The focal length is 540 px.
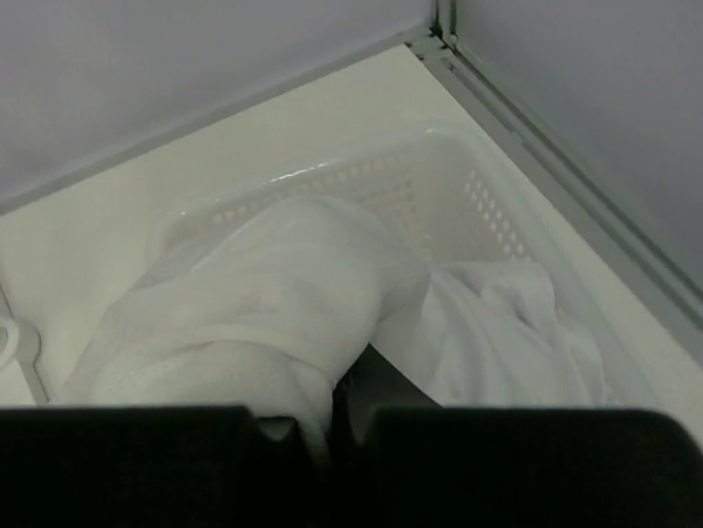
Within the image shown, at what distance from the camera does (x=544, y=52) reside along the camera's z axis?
1.747 feet

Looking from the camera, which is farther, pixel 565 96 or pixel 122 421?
pixel 565 96

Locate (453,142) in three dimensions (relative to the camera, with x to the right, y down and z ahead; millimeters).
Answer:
(79, -94, 417)

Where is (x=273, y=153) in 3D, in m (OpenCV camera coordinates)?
(-0.085, -0.120, 0.577)

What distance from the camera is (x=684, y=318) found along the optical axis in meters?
0.43

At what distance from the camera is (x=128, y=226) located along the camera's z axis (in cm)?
54.8

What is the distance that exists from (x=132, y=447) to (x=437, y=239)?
18.23 inches

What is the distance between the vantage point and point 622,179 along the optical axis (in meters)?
0.49

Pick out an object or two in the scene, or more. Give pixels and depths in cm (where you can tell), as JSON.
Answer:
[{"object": "white cloth", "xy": [258, 308]}, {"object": "basket", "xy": [435, 178], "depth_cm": 45.1}]

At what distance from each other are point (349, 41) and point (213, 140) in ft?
0.69

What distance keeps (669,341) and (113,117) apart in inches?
22.95

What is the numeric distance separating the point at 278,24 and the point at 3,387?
1.493 ft

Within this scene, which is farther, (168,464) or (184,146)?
(184,146)

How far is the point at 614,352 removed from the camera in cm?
31.6

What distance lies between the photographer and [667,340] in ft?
1.36

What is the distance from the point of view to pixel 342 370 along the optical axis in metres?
0.09

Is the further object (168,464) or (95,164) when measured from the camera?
(95,164)

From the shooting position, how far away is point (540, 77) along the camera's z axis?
0.55m
